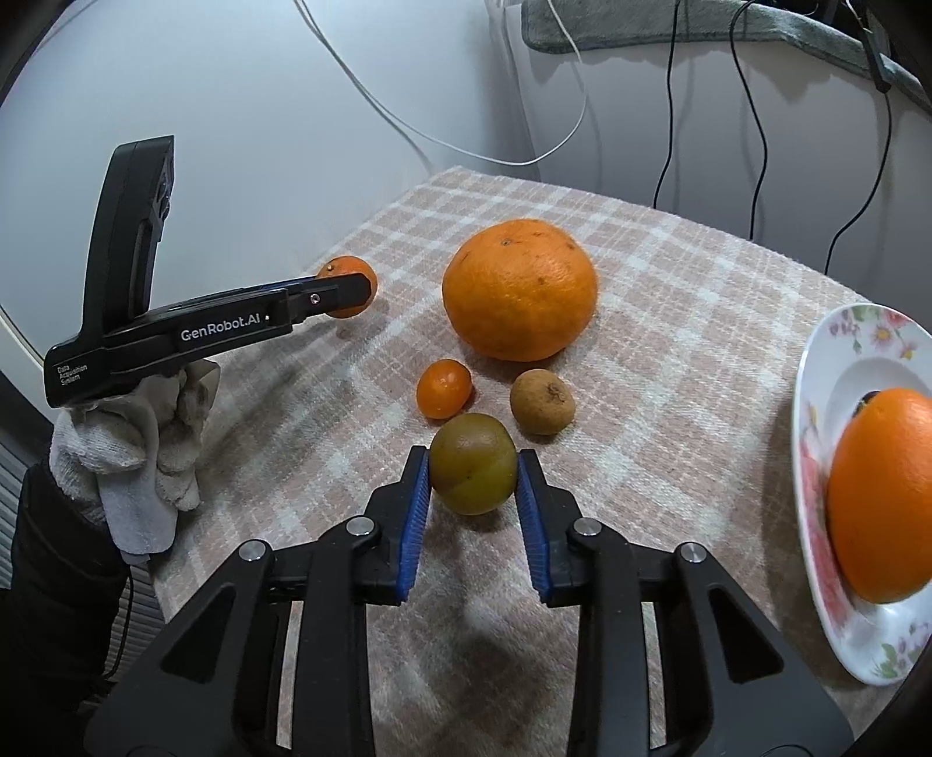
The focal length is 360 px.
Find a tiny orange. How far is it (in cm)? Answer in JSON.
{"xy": [443, 388], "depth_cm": 15.9}
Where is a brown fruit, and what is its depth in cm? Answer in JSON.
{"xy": [542, 402], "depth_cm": 13.6}
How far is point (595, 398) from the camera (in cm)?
15.3
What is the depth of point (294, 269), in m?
0.309
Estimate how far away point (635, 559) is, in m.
0.069
